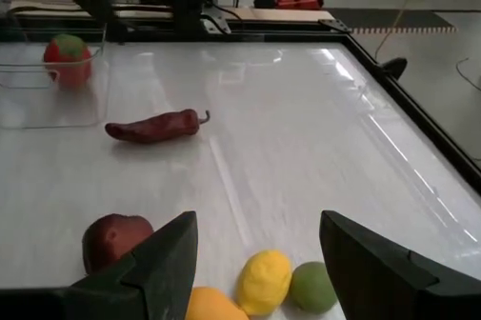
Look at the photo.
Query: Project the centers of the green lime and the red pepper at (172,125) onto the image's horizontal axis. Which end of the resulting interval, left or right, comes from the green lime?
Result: right
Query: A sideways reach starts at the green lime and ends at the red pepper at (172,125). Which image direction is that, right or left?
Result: left
